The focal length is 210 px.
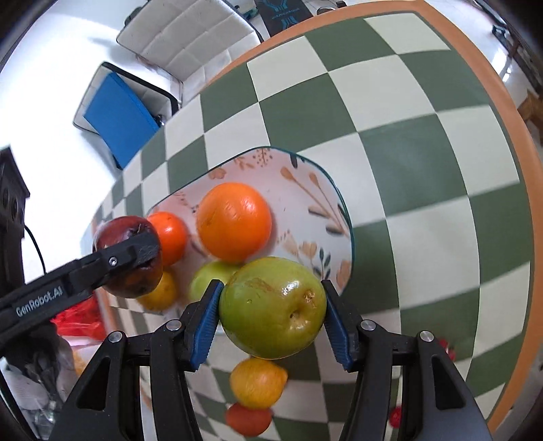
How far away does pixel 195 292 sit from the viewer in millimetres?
161

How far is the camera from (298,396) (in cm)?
18.0

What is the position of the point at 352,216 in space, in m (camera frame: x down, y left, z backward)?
(-0.011, -0.065, -0.156)

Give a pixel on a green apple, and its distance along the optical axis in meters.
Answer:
(271,307), 0.078 meters

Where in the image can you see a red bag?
[78, 319]

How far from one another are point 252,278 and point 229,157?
16.2 cm

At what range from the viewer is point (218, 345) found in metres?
0.229

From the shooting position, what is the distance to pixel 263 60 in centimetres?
18.7

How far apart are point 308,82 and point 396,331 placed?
241 millimetres

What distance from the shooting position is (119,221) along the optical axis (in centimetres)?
12.6

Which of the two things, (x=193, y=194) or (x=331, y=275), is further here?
(x=193, y=194)

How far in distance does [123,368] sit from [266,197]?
0.531 feet

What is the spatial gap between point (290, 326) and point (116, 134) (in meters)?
1.015

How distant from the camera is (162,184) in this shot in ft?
0.881

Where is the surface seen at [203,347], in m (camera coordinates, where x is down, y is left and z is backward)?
(0.046, 0.026, -0.070)

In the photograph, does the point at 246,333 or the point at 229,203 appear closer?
the point at 246,333

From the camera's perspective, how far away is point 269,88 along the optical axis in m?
0.185

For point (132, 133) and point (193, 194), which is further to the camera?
point (132, 133)

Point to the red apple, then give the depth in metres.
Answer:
(118, 230), 0.122 metres

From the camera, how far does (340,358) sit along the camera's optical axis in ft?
0.216
